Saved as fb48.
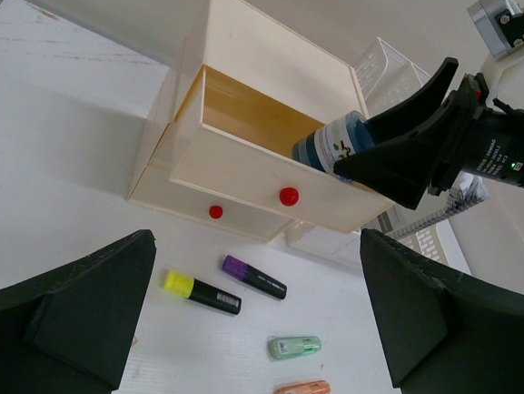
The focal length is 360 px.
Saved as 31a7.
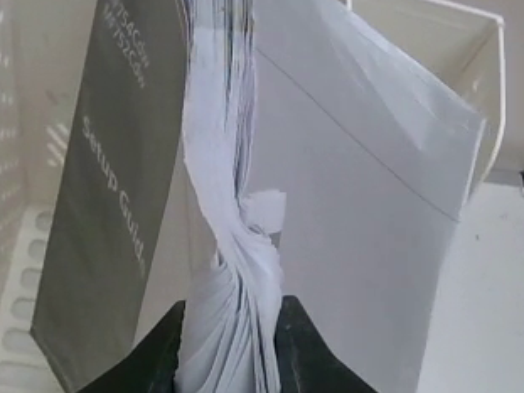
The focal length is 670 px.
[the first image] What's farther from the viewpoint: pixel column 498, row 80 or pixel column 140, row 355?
Pixel column 140, row 355.
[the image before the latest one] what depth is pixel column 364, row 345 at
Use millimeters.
About 567 mm.
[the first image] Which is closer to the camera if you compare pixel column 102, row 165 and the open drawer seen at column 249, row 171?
The open drawer seen at column 249, row 171.
